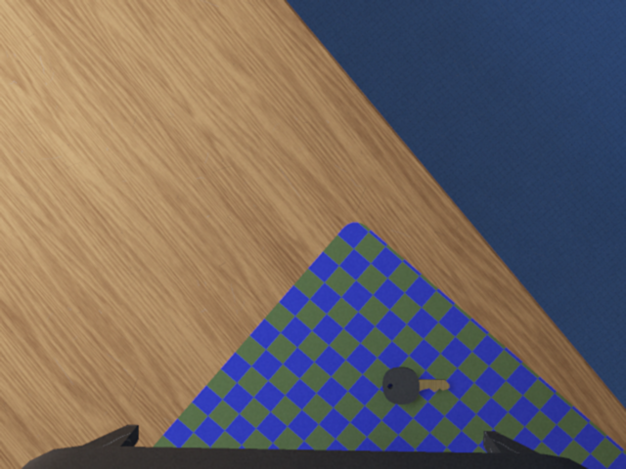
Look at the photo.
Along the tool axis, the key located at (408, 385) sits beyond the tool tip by 20.7 centimeters.
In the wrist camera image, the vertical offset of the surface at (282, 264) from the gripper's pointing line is 2.5 centimeters up.
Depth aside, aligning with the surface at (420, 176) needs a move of 7.4 centimeters right and 8.6 centimeters up.
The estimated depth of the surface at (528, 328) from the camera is 36.5 centimeters.
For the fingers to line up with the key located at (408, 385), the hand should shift 6.6 centimeters right.
